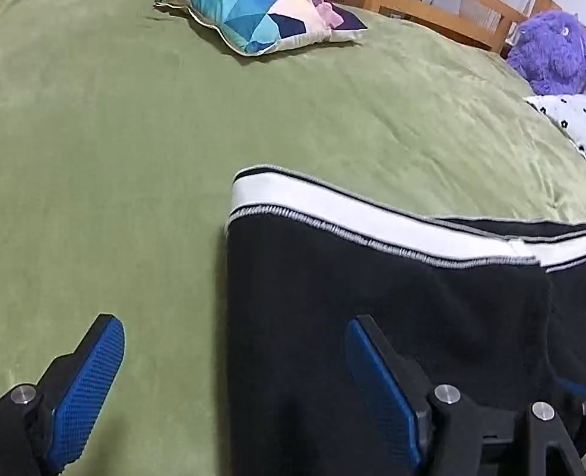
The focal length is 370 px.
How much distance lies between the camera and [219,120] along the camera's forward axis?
41.1 cm

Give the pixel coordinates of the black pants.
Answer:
(389,306)

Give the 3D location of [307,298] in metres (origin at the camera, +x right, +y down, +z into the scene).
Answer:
(0.009, 0.035, 0.210)

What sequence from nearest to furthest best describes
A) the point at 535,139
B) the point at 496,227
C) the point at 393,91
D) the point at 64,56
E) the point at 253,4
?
the point at 496,227 → the point at 64,56 → the point at 253,4 → the point at 393,91 → the point at 535,139

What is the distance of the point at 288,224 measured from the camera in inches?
9.27

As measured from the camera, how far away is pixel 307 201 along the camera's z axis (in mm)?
254

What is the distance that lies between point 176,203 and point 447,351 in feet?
0.822

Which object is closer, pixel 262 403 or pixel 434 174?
pixel 262 403

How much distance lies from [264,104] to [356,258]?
29.9 centimetres

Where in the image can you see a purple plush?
(553,51)

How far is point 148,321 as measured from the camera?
231 millimetres

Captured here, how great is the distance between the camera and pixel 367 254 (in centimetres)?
24.6

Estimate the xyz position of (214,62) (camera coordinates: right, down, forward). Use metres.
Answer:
(-0.116, -0.275, 0.517)

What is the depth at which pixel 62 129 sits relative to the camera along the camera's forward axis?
336 millimetres

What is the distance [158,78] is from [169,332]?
0.375 m

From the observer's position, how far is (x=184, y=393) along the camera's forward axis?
20.7 centimetres

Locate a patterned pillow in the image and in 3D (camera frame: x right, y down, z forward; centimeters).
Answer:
[265,9], at (-3.4, -38.9, 53.8)

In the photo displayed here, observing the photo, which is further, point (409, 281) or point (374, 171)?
point (374, 171)

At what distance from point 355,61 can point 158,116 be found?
45.4 centimetres

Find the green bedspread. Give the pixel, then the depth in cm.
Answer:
[63,170], 29.9 cm

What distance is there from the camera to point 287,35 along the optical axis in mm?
556
